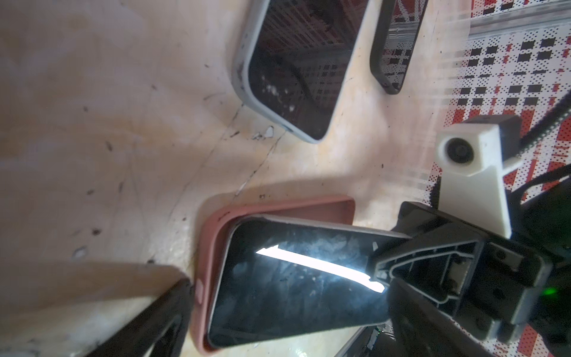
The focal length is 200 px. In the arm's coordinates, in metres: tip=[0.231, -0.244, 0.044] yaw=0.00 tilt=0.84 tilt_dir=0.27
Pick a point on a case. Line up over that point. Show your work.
Case: at (210, 247)
Where the gripper would land: (258, 270)
Error right in the picture ≈ -0.020 m
Error up in the picture ≈ 0.018 m
Picture right, in the arm's axes = (cos(yaw), sin(yaw)) = (cos(0.00), sin(0.00)) = (1.000, 0.000)
Picture up, in the arm's axes = (-sin(yaw), cos(yaw)) = (0.000, 1.000)
Move = error right × picture right + error up × picture up = -0.020 × (1.000, 0.000) + 0.018 × (0.000, 1.000) = (-0.020, 0.018) m
New position = tip + move = (0.231, -0.244) + (-0.020, 0.018) = (0.211, -0.226) m
Distance to move = √((-0.020)² + 0.018²) = 0.027 m
Lined up to begin with (within 0.02 m)? 0.027 ≥ 0.02, so no
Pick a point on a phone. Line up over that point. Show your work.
Phone: at (294, 278)
Where the gripper would land: (258, 270)
Error right in the picture ≈ 0.020 m
Error up in the picture ≈ -0.014 m
Picture right, in the arm's axes = (cos(yaw), sin(yaw)) = (cos(0.00), sin(0.00)) = (1.000, 0.000)
Picture up, in the arm's axes = (-sin(yaw), cos(yaw)) = (0.000, 1.000)
Move = error right × picture right + error up × picture up = 0.020 × (1.000, 0.000) + (-0.014) × (0.000, 1.000) = (0.020, -0.014) m
New position = tip + move = (0.231, -0.244) + (0.020, -0.014) = (0.251, -0.258) m
Distance to move = √(0.020² + (-0.014)²) = 0.024 m
Lined up to begin with (within 0.02 m)? 0.024 ≥ 0.02, so no
